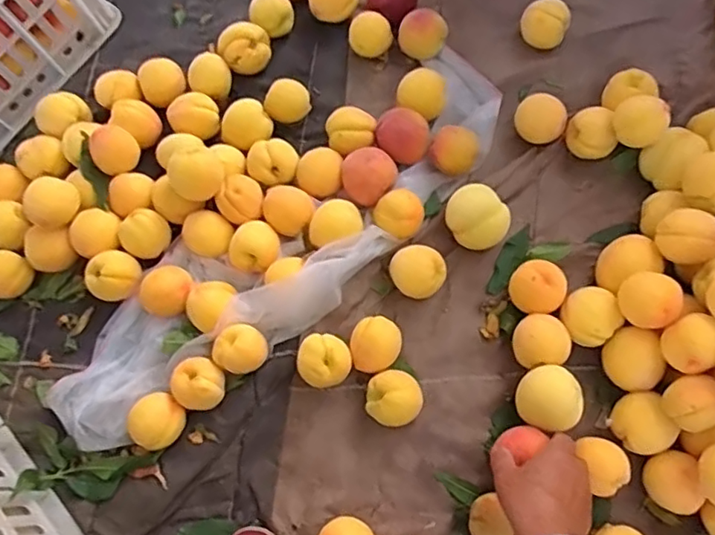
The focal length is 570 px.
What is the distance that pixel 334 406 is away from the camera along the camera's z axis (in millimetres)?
634

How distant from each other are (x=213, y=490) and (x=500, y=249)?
422 mm

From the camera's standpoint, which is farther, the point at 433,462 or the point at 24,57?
the point at 24,57

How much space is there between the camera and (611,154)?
2.248 ft

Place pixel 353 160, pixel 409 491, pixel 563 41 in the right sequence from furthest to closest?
1. pixel 563 41
2. pixel 353 160
3. pixel 409 491

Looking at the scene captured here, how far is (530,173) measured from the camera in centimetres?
70.6

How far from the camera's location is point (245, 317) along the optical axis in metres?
0.640

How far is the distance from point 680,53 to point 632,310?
38.2cm

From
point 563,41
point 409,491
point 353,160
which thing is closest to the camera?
point 409,491

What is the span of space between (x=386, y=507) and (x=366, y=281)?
0.821 ft

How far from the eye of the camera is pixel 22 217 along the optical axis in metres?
0.699

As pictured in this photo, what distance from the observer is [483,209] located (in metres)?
0.638

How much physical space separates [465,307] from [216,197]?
0.315 m

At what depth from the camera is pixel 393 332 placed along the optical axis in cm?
62.3

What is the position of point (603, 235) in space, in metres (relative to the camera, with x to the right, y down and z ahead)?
(0.292, -0.037, 0.669)

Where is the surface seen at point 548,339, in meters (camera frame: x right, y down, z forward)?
(0.206, 0.079, 0.603)

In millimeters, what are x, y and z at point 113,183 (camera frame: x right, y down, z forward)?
(-292, -100, 707)

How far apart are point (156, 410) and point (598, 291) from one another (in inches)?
19.14

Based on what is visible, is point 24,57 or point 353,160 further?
point 24,57

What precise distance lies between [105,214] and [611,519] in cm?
65.2

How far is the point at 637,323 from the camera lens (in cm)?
56.9

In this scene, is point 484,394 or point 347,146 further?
point 347,146

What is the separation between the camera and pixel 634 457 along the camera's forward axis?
57.2cm
